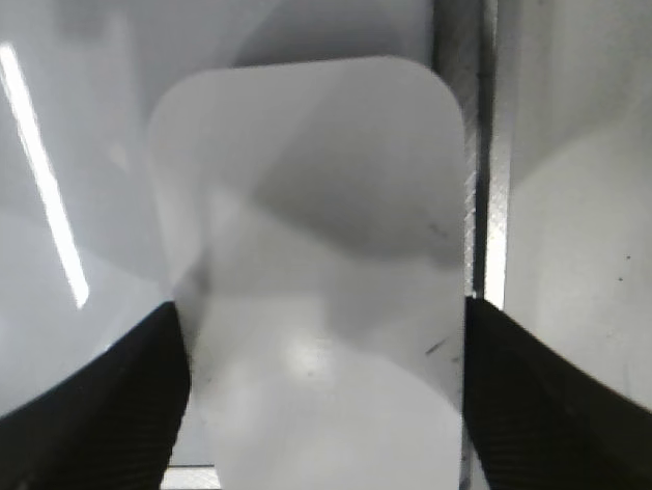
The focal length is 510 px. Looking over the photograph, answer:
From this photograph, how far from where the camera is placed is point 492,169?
130 millimetres

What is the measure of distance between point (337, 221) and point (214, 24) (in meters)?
0.055

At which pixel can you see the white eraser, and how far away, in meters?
[315,256], 0.105 meters

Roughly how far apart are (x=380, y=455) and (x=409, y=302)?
0.044m

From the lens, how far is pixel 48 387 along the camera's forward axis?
17.0 cm

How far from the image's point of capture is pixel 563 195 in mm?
136

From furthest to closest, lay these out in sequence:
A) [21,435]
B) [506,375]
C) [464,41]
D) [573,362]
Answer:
[573,362]
[464,41]
[506,375]
[21,435]

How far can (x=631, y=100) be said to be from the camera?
123 mm

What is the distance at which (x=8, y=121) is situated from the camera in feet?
0.419

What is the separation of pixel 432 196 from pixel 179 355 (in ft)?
0.209

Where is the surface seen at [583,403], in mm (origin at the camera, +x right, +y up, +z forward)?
(38, -23, 76)

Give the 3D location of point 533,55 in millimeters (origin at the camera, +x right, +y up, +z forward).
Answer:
(48, 44, 118)

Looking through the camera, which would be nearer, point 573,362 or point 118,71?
point 118,71

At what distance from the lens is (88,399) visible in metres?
0.079

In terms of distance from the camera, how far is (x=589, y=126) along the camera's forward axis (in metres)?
0.126

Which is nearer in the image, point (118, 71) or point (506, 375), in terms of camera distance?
point (506, 375)

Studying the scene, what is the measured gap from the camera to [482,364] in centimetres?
10.5

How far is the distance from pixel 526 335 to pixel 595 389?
0.75 inches
